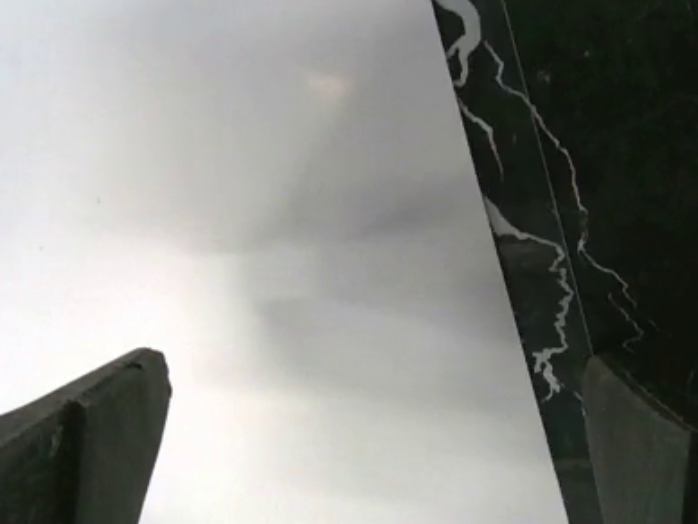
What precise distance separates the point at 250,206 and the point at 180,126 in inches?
0.81

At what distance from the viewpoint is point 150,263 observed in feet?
0.613

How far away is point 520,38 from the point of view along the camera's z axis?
11.6 cm

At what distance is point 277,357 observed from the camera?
0.188 metres

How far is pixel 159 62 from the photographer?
0.488 feet

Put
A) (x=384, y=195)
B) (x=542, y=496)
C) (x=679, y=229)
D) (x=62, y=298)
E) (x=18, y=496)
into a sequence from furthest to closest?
1. (x=62, y=298)
2. (x=542, y=496)
3. (x=384, y=195)
4. (x=679, y=229)
5. (x=18, y=496)

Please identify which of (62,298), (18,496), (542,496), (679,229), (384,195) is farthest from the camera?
(62,298)

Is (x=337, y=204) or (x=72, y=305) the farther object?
(x=72, y=305)

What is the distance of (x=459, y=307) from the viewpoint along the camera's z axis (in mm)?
154

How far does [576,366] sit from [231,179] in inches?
3.07

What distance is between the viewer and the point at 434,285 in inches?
6.02

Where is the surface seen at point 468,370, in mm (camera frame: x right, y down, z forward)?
(25, 23, 163)

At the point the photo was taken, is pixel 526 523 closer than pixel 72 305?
Yes

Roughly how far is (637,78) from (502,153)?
0.026 metres

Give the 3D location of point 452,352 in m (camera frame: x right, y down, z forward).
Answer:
(0.022, 0.019, 0.162)

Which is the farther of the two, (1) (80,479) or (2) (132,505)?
(2) (132,505)

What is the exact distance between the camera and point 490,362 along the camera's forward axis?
0.523ft

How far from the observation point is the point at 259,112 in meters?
0.146

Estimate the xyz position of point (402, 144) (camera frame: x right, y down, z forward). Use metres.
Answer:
(0.009, -0.020, 0.136)

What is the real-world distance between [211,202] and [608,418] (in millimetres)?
90

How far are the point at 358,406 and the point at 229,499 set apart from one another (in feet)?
0.259

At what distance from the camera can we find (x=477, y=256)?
0.472 feet
